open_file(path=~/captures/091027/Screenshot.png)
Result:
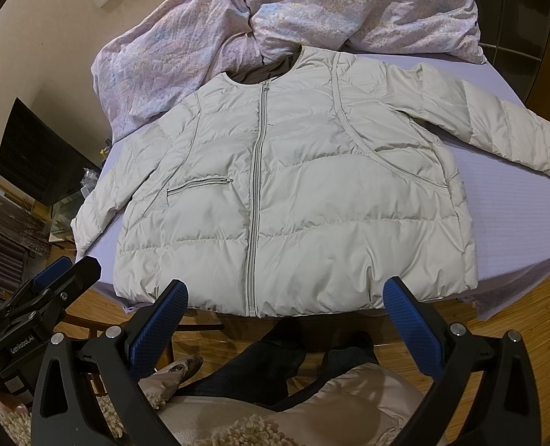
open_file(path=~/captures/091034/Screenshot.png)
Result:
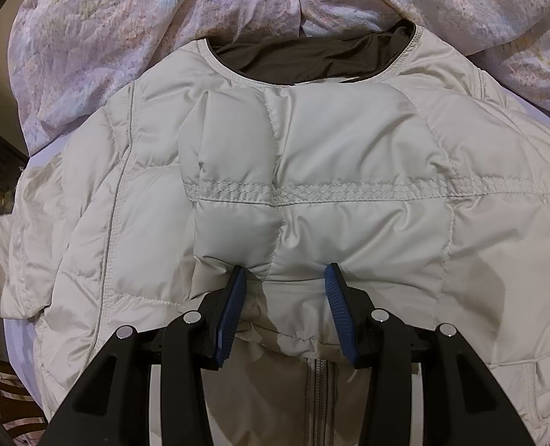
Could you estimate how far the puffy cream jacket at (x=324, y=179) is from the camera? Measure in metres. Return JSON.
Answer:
{"estimate_m": 0.104}
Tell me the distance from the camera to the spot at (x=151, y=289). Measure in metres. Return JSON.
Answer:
{"estimate_m": 0.124}
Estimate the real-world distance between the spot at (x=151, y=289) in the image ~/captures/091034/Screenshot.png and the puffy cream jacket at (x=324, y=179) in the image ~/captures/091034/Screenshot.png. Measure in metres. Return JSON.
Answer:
{"estimate_m": 0.116}
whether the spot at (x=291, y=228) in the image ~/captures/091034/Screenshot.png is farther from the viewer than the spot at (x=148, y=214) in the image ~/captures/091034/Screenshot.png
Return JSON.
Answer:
{"estimate": false}
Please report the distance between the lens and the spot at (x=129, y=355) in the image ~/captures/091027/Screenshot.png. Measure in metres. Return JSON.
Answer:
{"estimate_m": 0.061}
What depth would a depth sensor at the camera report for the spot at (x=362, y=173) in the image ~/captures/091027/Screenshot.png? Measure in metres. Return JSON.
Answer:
{"estimate_m": 0.285}
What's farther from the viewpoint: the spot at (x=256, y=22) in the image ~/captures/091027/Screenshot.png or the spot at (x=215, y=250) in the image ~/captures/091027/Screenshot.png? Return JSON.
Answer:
{"estimate": "spot at (x=256, y=22) in the image ~/captures/091027/Screenshot.png"}
